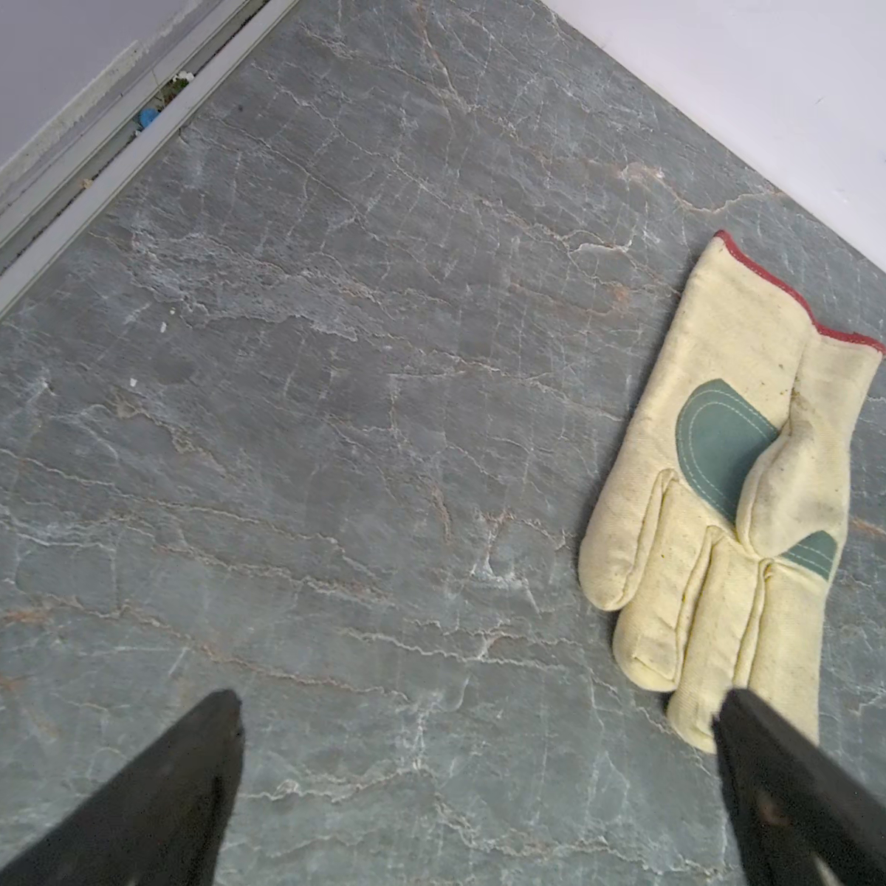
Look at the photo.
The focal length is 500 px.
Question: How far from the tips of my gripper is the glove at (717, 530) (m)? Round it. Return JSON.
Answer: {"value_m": 0.19}

